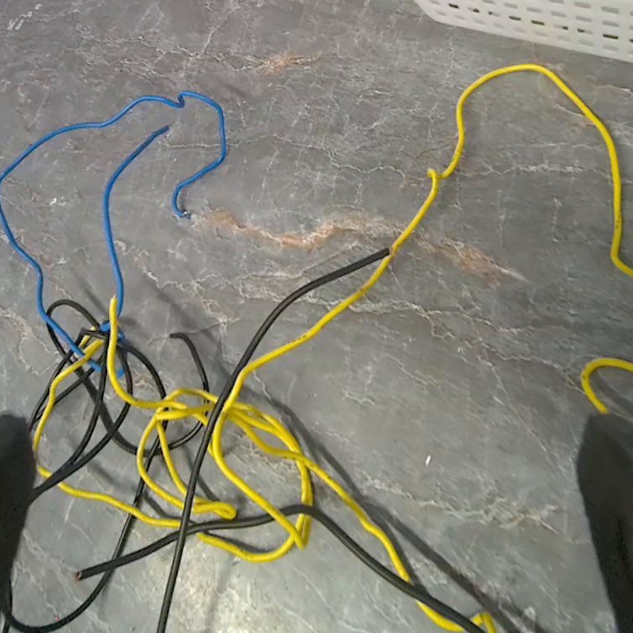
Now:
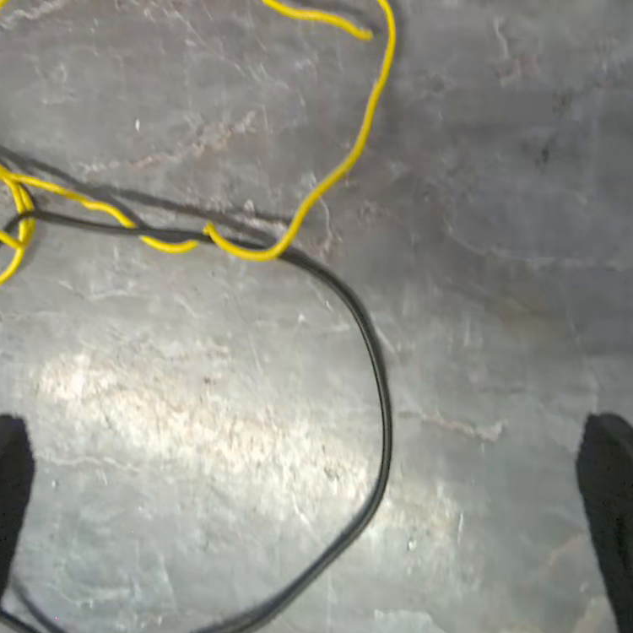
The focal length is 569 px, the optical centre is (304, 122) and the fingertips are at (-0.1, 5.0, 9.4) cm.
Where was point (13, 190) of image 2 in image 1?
[301, 473]
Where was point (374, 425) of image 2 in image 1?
out of view
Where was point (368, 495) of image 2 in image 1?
out of view
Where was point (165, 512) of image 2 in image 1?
out of view
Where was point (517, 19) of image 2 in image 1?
out of view
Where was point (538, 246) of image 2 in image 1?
out of view
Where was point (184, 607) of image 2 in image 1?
out of view
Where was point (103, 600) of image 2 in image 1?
out of view
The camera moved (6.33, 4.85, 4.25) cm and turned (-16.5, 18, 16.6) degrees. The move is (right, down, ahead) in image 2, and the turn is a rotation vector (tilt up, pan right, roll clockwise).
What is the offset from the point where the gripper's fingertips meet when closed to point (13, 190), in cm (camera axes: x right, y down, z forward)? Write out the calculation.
Match in image 1: (301, 473)
Lens distortion: small
Without the rotation = (301, 473) rotated by (16.5, -18, -16.6) degrees = (200, 295)
Parallax in x = 200 − 13 = 187 px
Pixels from centre = 200 − 304 = -104 px
Depth = (focal length × move right − pixels from centre × move ahead) ÷ parallax = (569 × 6.33 − (-104) × 4.25) ÷ 187 = (3601.77 − (-442)) ÷ 187 = 4043.77 ÷ 187 = 21.6 cm
Right of the camera ≈ -11.1 cm
Down from the camera ≈ 2.4 cm
From the fingertips = (right, down, depth) − fingertips = (-11.1, 2.4, 21.6) − (-0.1, 5.0, 9.4) = (-11.0, -2.6, 12.2) cm
Would closing now pinch that exact spot? no
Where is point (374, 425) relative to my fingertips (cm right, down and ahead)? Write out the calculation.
Match in image 1: out of view, so can't triangulate
Depth ≈ 19.8 cm
Right of the camera ≈ 2.4 cm
Down from the camera ≈ 9.9 cm
From the fingertips = (right, down, depth) − fingertips = (2.4, 9.9, 19.8) − (-0.1, 5.0, 9.4) = (2.5, 4.9, 10.4) cm
Would closing now pinch that exact spot? no
